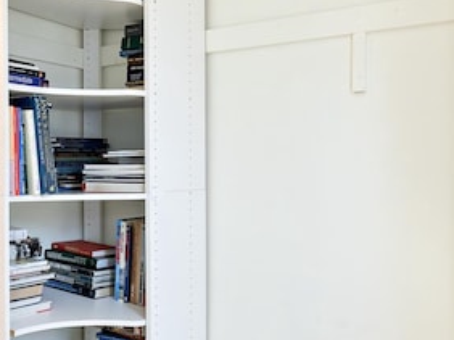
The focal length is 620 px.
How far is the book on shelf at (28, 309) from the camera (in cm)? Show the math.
Edge pixels: (9, 310), (51, 307)
Actual size: about 14.2 cm
Size in the image = sqrt((51 - 9)^2 + (310 - 307)^2) = 42 px
Distance from the camera = focal length * actual size / size in the image = 620 * 14.2 / 42 = 209.6 cm
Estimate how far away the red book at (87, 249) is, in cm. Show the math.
Edge pixels: (51, 243), (114, 253)
Actual size: about 25.4 cm
Size in the image = sqrt((114 - 51)^2 + (253 - 243)^2) = 64 px
Distance from the camera = focal length * actual size / size in the image = 620 * 25.4 / 64 = 246.1 cm
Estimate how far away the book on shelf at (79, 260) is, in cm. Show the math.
Edge pixels: (45, 257), (114, 262)
Actual size: about 26.9 cm
Size in the image = sqrt((114 - 45)^2 + (262 - 257)^2) = 69 px
Distance from the camera = focal length * actual size / size in the image = 620 * 26.9 / 69 = 241.7 cm
